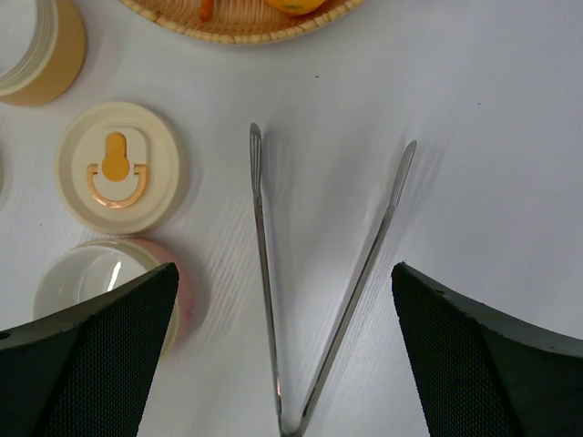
The gap between the jaw tips and the woven leaf-shaped dish at pixel column 241, row 22 is about 24 cm.
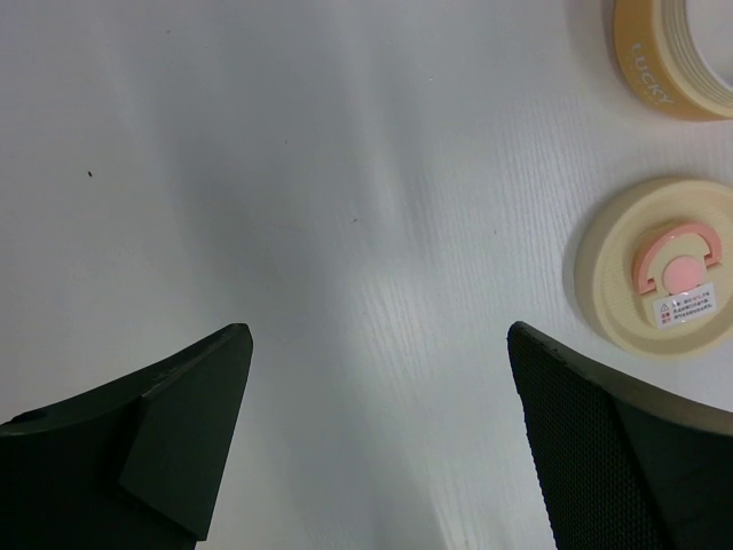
The gap between the jaw tips and the pink handle at pixel column 645, row 285 is about 21 cm.
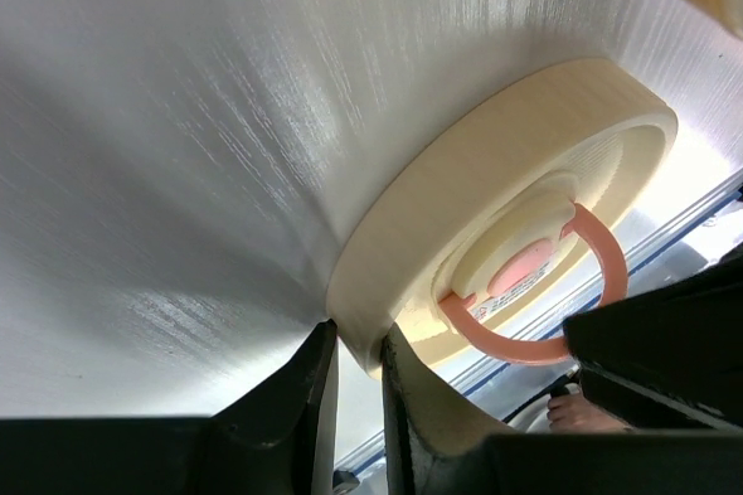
The gap between the jaw tips and the pink handle at pixel column 515, row 350 is about 5 cm.
